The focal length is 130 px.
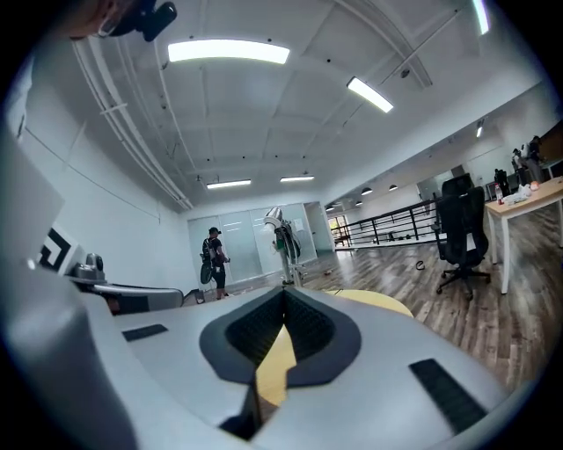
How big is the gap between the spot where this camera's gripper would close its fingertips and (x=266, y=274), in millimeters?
4815

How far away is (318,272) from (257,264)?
2.185 meters

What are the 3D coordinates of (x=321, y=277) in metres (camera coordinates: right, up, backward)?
(0.941, -1.319, -2.907)

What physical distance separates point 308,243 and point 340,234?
1.592 metres

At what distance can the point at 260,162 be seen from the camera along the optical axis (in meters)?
4.259

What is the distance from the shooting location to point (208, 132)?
2642 millimetres

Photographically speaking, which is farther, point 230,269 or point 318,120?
point 230,269

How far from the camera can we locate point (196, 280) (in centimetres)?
381.6

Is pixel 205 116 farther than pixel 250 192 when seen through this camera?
No

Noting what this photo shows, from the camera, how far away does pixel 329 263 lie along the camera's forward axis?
389.2 centimetres

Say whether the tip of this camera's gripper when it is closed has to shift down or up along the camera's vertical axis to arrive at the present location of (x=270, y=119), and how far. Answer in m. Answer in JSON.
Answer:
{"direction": "up", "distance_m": 2.524}

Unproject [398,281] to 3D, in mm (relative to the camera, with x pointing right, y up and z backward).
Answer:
(1770, -920, -1525)

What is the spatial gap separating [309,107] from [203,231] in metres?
4.857

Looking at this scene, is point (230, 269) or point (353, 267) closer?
point (353, 267)

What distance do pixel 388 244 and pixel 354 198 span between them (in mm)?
3018

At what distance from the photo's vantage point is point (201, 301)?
270.2cm

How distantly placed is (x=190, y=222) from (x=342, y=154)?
5.918m

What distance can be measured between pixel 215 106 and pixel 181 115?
2.502ft

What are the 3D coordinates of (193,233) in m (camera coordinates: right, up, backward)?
(-3.042, -0.423, -4.128)

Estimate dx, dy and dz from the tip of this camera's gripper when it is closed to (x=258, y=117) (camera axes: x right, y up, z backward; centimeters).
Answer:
(-53.6, 248.9, -251.2)

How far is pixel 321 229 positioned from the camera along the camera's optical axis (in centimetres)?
575.8

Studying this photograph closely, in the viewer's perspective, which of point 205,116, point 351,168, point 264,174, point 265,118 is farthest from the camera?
point 264,174

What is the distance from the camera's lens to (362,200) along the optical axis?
568.6cm

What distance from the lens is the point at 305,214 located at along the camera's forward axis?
5576 mm

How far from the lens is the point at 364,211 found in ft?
19.229

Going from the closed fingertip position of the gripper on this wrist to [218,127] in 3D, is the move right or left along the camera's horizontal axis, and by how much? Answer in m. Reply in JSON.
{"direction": "left", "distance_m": 1.480}

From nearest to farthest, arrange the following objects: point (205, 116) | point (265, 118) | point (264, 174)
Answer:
point (205, 116) → point (265, 118) → point (264, 174)
